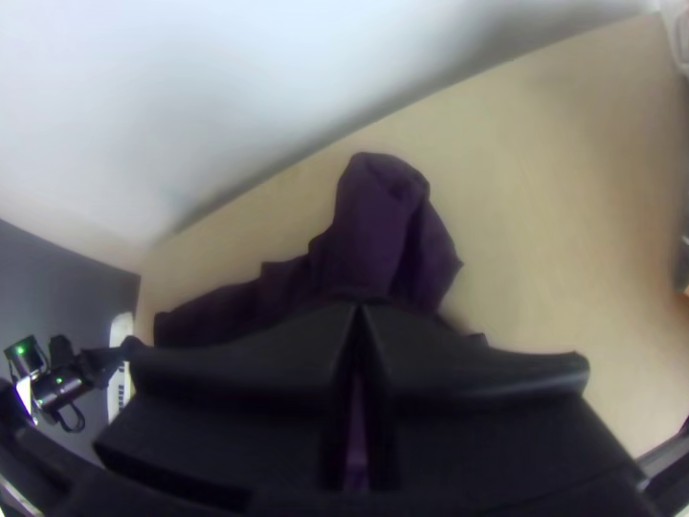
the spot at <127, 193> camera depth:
70.7cm
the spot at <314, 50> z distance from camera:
36.3cm
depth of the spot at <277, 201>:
40.2cm
